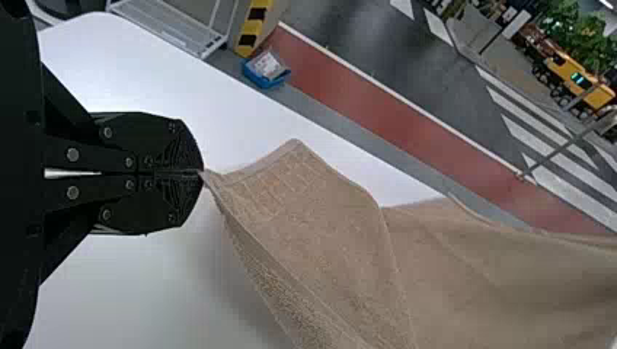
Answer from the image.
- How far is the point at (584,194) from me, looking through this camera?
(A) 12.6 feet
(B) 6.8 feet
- A
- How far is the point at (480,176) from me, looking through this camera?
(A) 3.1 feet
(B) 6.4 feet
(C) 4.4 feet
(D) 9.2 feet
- D
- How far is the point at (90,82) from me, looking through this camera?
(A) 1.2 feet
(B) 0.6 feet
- A
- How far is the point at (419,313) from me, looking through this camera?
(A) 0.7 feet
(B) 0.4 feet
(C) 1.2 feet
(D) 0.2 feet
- C
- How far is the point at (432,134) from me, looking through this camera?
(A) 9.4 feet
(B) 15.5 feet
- A
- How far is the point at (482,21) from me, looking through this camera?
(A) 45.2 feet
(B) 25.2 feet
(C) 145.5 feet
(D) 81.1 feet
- B
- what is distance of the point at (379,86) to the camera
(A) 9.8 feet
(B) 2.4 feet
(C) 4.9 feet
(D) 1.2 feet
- A
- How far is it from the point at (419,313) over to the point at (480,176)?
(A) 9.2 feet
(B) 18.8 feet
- A
